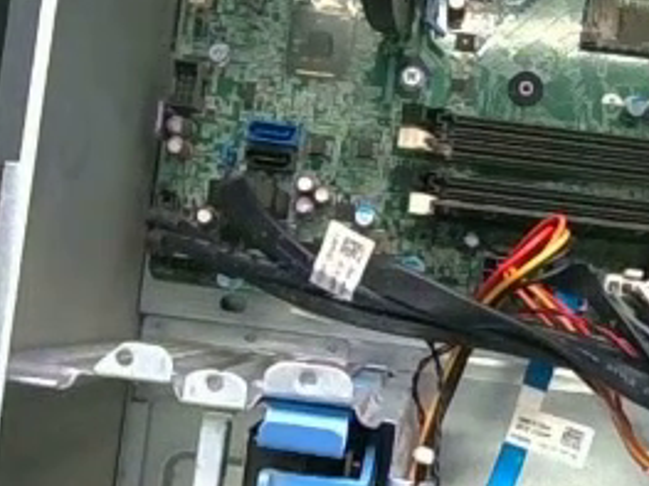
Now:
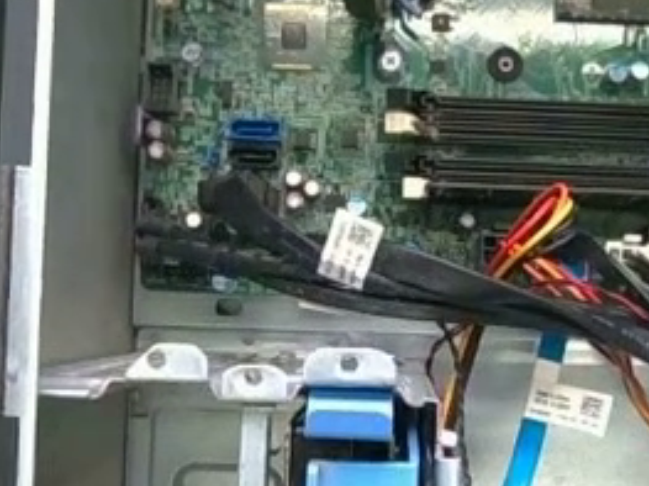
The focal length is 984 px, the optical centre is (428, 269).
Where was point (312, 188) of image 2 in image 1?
[322, 195]
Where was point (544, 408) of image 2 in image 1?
[524, 434]
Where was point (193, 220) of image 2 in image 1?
[204, 216]
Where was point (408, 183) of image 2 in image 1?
[415, 199]
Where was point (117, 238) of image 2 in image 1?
[128, 227]
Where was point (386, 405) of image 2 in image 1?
[341, 423]
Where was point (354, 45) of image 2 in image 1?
[377, 58]
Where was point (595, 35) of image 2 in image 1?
[619, 67]
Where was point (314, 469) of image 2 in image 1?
[265, 479]
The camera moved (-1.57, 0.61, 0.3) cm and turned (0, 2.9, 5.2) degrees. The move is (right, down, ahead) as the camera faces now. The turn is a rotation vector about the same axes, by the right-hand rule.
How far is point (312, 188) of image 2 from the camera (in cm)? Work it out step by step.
Same point in image 1: (322, 195)
Lens distortion: small
Corrected for the turn = (322, 195) rotated by (0, -2.9, -5.2) degrees = (265, 207)
Disparity in x = 265 - 312 = -47 px
Pixels from centre = 265 - 428 = -163 px
Depth = (focal length × move right - pixels from centre × move ahead) / disparity = (984 × (-1.57) - (-163) × 0.3) / (-47) = (-1544.88 - (-48.9)) / (-47) = -1495.98 / (-47) = 31.8 cm
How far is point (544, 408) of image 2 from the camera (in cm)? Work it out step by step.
Same point in image 1: (524, 434)
Lens distortion: small
Corrected for the turn = (524, 434) rotated by (0, -2.9, -5.2) degrees = (488, 426)
Disparity in x = 488 - 544 = -56 px
Pixels from centre = 488 - 428 = 60 px
Depth = (focal length × move right - pixels from centre × move ahead) / disparity = (984 × (-1.57) - 60 × 0.3) / (-56) = (-1544.88 - 18) / (-56) = -1562.88 / (-56) = 27.9 cm
